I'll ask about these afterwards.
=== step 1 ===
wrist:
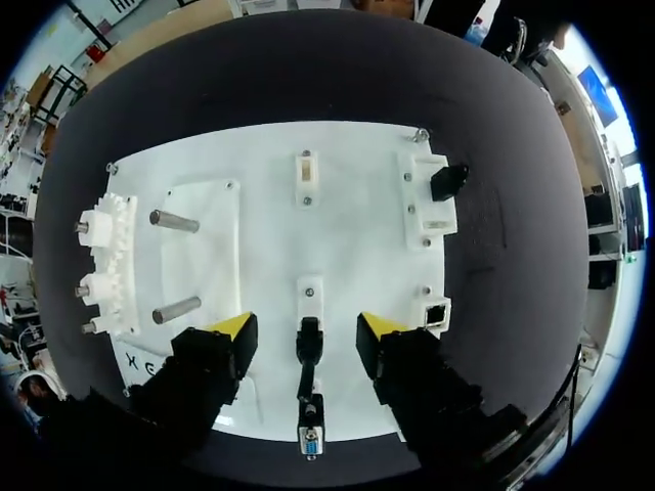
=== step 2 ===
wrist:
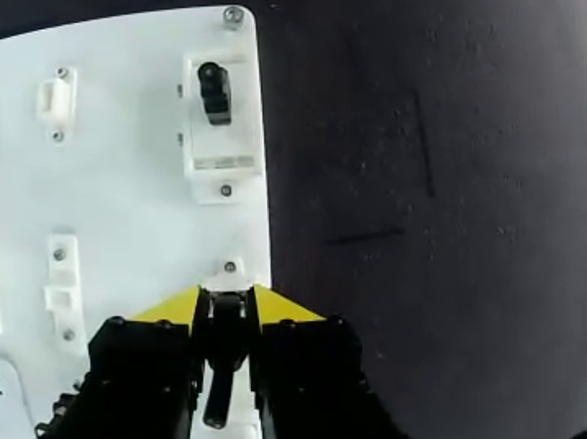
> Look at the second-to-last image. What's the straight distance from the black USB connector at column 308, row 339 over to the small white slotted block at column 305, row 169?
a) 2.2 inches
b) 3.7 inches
b
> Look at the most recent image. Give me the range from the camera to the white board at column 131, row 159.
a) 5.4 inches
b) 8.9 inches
a
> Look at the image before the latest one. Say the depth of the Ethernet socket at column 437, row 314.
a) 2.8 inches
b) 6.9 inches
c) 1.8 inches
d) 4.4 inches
d
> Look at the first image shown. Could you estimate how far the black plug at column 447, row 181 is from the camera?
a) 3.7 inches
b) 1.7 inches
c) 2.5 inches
a
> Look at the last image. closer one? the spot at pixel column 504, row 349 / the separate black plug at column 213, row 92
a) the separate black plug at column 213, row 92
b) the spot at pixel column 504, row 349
a
